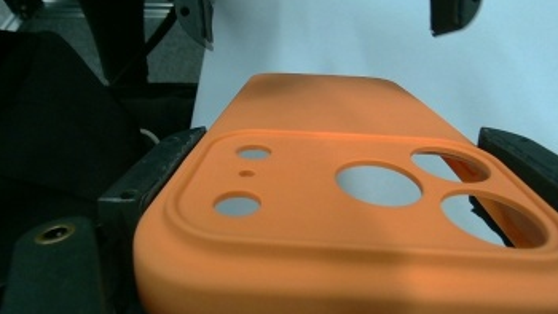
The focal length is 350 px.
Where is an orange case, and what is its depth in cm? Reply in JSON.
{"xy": [329, 255], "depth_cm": 5.1}
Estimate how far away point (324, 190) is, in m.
0.065
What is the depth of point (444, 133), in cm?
8.8
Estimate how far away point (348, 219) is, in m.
0.058
